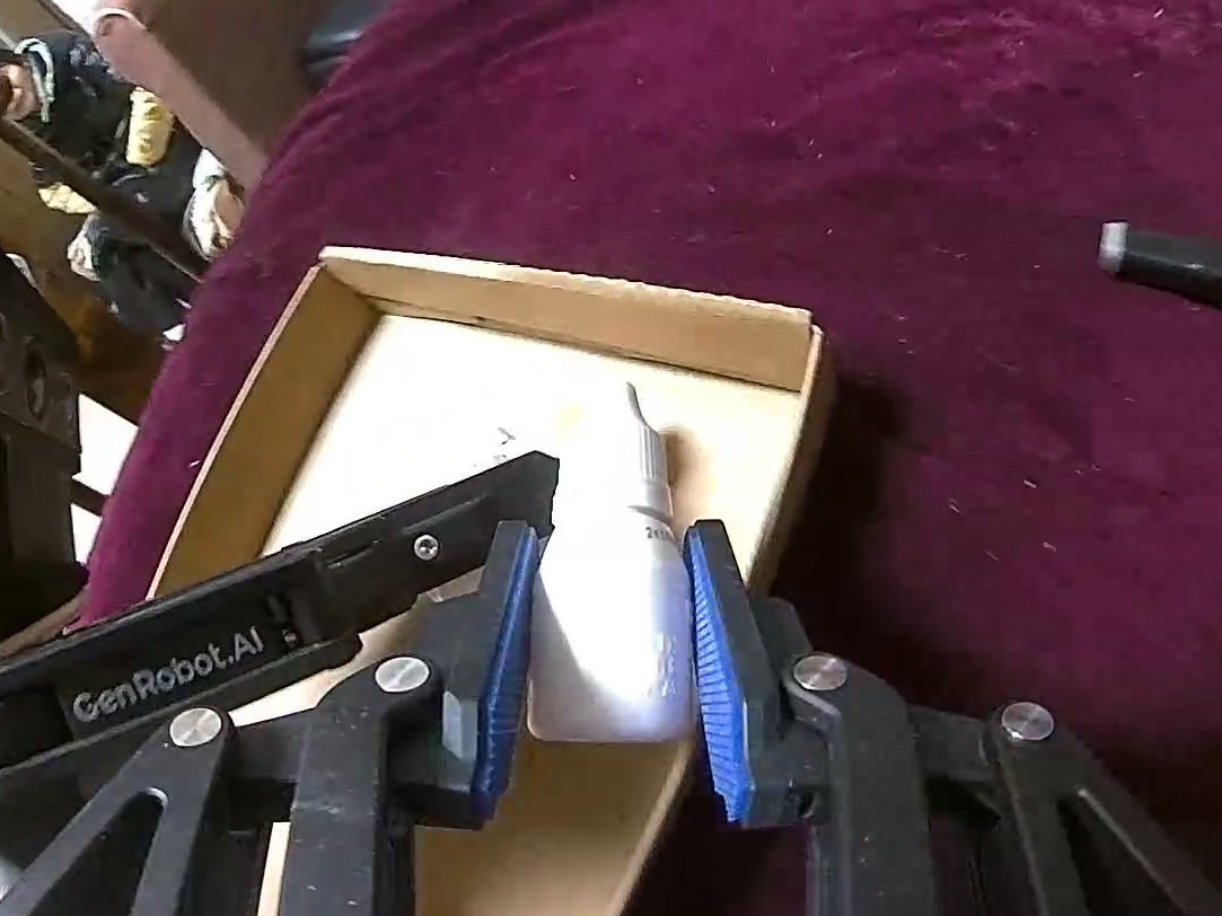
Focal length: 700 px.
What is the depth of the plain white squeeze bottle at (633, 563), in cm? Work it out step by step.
Real size ≈ 2.2 cm
Edges: (541, 563), (683, 563)
Apparent size = 683 - 541 = 142 px
Depth = focal length · real size / apparent size = 700 · 2.2 / 142 = 10.8 cm
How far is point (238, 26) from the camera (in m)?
1.056
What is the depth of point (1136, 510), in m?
0.128
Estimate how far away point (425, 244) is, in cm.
29.3
